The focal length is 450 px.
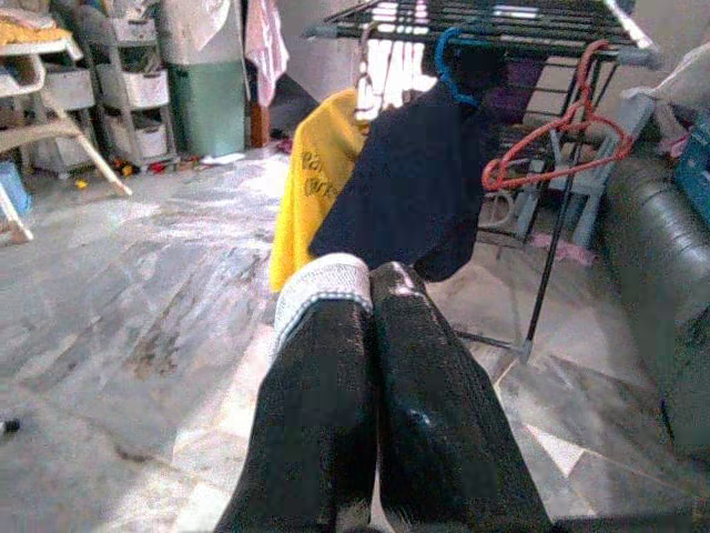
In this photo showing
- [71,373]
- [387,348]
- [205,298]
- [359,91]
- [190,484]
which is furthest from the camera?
[205,298]

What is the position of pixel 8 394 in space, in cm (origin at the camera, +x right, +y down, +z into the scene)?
(-82.9, 32.1, 105.5)

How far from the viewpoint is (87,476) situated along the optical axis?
903mm

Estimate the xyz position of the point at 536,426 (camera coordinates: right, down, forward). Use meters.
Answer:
(0.426, 0.396, 1.052)

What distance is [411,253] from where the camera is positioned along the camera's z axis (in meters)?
0.769

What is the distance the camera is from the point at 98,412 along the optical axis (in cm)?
102.8

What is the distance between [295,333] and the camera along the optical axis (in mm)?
70

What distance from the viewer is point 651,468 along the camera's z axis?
97.7 cm

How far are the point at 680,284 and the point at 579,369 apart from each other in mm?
336

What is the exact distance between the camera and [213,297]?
141.1cm

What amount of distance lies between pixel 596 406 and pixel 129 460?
3.603 feet

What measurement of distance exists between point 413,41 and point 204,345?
93.4 centimetres

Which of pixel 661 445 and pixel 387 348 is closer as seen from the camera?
pixel 387 348

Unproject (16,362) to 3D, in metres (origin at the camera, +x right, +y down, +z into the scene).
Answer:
(-0.874, 0.264, 1.136)

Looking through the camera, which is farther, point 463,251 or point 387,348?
point 463,251

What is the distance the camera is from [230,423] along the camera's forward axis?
1022mm

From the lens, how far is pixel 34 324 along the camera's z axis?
125.9 centimetres

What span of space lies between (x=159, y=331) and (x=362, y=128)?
34.63 inches

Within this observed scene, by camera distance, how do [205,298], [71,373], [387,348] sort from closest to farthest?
[387,348], [71,373], [205,298]

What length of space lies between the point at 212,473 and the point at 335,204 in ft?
2.073

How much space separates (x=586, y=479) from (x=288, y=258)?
2.578ft

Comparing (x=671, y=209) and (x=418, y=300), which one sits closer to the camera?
(x=418, y=300)

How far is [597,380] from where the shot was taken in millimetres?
1194
